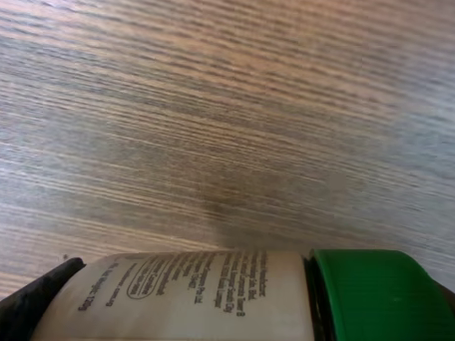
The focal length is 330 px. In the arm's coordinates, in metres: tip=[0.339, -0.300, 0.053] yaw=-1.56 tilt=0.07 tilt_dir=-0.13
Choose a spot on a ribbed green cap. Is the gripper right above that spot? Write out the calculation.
Ribbed green cap: at (388, 305)
Spot straight below the gripper: (233, 182)
Error right in the picture: about 0.030 m
Error up in the picture: about 0.018 m (as if seen from straight overhead; perspective puts the point's pixel below the landing spot)
Picture right, in the arm's axes = (cos(yaw), sin(yaw)) = (cos(-1.56), sin(-1.56)) = (0.011, -1.000)
Picture up, in the arm's axes = (-sin(yaw), cos(yaw)) = (1.000, 0.011)
Move = error right * picture right + error up * picture up = 0.030 * (0.011, -1.000) + 0.018 * (1.000, 0.011) = (0.018, -0.030) m
Target = tip + move = (0.339, -0.300) + (0.018, -0.030) = (0.357, -0.330) m
Distance to move = sqrt(0.018^2 + (-0.030)^2) = 0.035 m
Lined up (within 0.02 m)? 0.035 >= 0.02, so no
